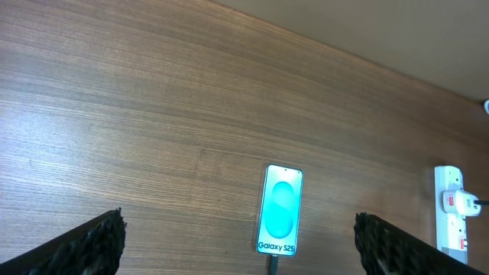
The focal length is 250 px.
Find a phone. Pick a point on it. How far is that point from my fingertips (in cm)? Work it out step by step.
Where the fingertips would meet: at (242, 225), depth ≈ 9.5 cm
Phone: at (283, 188), depth ≈ 43.1 cm
Ahead = object depth − fingertip depth = 43.1 − 9.5 = 33.6 cm
Right of the fingertips ≈ 6.7 cm
Down from the fingertips ≈ 5.3 cm
Straight-line distance = √(ahead² + right² + down²) = √(33.6² + 6.7² + 5.3²) = 34.7 cm
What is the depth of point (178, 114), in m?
0.409
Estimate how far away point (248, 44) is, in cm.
47.9
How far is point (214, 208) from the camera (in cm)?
39.5
